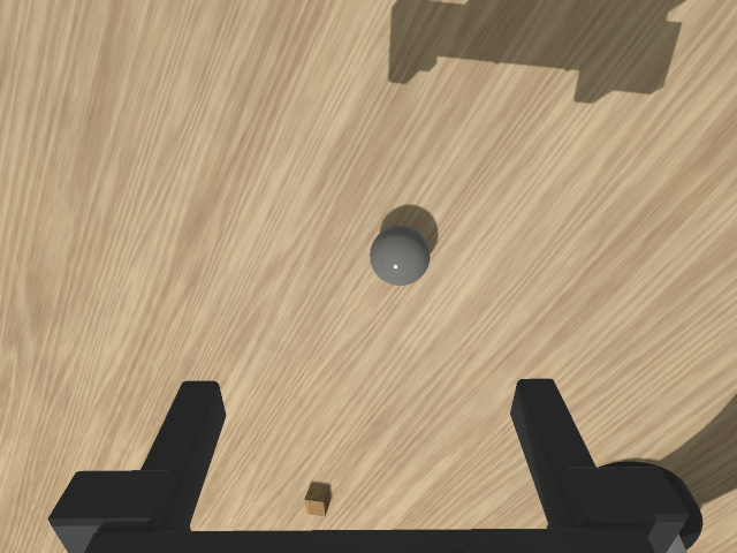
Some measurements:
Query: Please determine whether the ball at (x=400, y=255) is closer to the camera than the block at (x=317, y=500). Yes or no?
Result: yes
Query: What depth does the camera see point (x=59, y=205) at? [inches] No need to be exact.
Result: 14 in
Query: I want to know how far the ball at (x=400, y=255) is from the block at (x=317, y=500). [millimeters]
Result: 262 mm
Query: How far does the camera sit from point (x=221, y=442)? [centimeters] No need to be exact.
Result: 44 cm
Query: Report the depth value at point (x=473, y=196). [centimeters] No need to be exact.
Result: 30 cm
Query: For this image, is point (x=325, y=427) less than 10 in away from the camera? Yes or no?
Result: no
